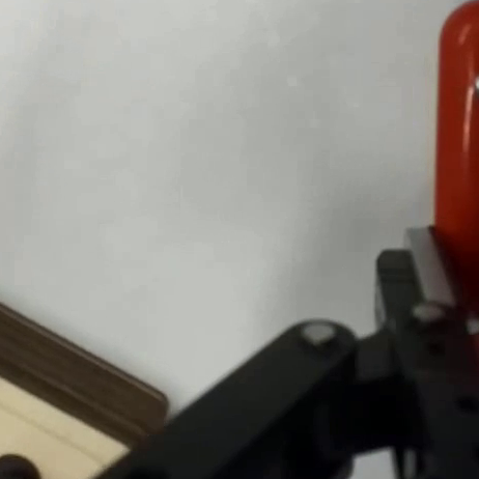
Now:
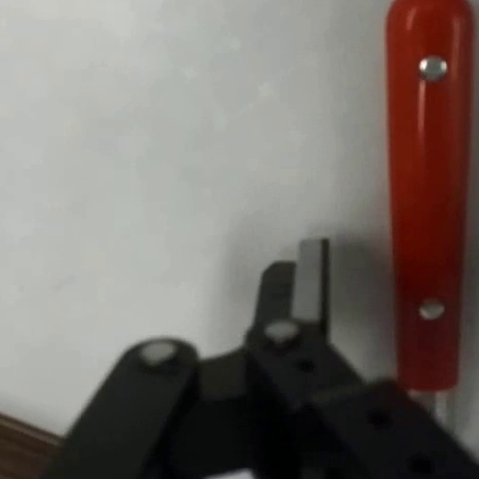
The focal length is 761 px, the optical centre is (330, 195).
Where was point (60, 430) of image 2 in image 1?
[90, 343]
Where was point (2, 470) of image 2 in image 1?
[40, 366]
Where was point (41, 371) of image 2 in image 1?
[80, 291]
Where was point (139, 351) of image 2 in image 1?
on the gripper
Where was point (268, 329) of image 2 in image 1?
on the gripper
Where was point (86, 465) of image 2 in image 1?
on the gripper
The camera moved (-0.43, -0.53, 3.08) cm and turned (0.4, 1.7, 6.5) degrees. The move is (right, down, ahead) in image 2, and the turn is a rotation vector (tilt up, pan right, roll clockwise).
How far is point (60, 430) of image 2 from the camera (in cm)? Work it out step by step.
Match in image 1: (90, 343)
Lens distortion: small
Without the rotation = (90, 343) rotated by (-0.4, -1.7, -6.5) degrees = (83, 378)
Disparity in y = 378 − 430 = -52 px
Pixels from centre = 378 − 195 = 183 px
Depth = (focal length × move down − pixels from centre × move ahead) ÷ disparity = (761 × (-0.53) − 183 × 3.08) ÷ (-52) = (-403.33 − 563.64) ÷ (-52) = -966.97 ÷ (-52) = 18.6 cm
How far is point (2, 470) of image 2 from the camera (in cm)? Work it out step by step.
Match in image 1: (40, 366)
Lens distortion: small
Without the rotation = (40, 366) rotated by (-0.4, -1.7, -6.5) degrees = (35, 407)
Disparity in y = 407 − 470 = -63 px
Pixels from centre = 407 − 195 = 212 px
Depth = (focal length × move down − pixels from centre × move ahead) ÷ disparity = (761 × (-0.53) − 212 × 3.08) ÷ (-63) = (-403.33 − 652.96) ÷ (-63) = -1056.29 ÷ (-63) = 16.8 cm
